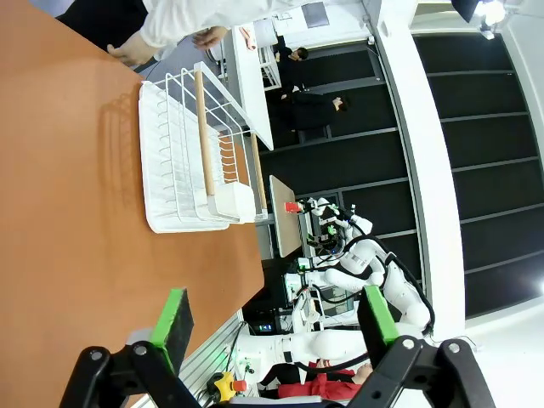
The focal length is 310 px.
<question>What depth would a depth sensor at the camera report for point (461, 374)?</question>
<answer>The camera is separated from point (461, 374) by 9 cm.</answer>
<question>Not the pixel distance, the real one: how far is point (336, 82) from point (340, 180)?</question>
<answer>Going straight from point (336, 82) to point (340, 180) covers 163 cm.</answer>
<question>Is point (181, 53) more in the foreground than point (299, 165)?</question>
<answer>Yes</answer>
<question>which of point (151, 196) and point (214, 365) does the camera see from farther away</question>
<answer>Between point (214, 365) and point (151, 196), the one that lies farther from the camera is point (214, 365).</answer>
<question>Point (340, 180) — depth?</question>
<answer>Point (340, 180) lies at roughly 482 cm from the camera.</answer>
<question>I need to know if point (336, 82) is closer than 600 cm to the camera.</question>
<answer>Yes</answer>
<question>Between point (181, 53) and point (151, 196), how far is it?</question>
<answer>As the crow flies, point (151, 196) to point (181, 53) is 238 cm.</answer>
<question>what is distance between point (461, 374) and point (299, 165)</question>
<answer>Measured in 3D, the distance from point (461, 374) to point (299, 165) is 500 cm.</answer>
